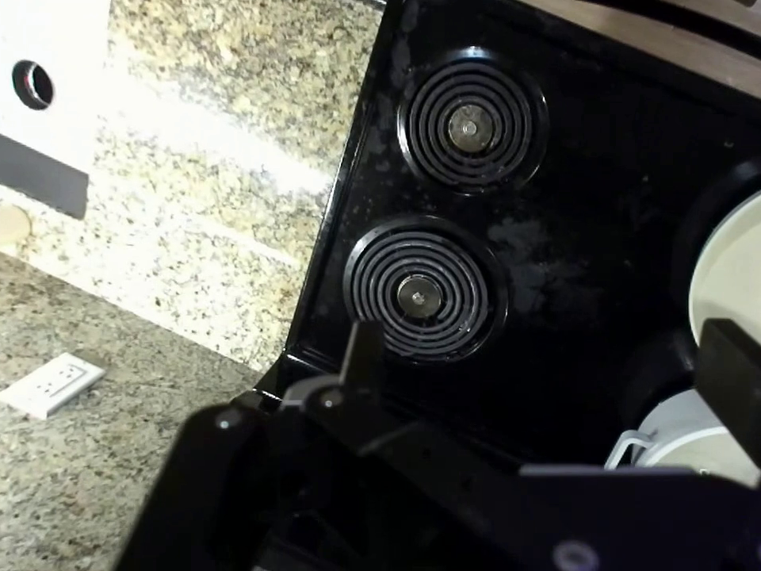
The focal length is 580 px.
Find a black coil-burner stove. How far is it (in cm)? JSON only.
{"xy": [553, 159], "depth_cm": 69.8}
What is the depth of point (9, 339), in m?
0.797
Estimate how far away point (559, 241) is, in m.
0.736
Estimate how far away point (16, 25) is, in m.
0.826
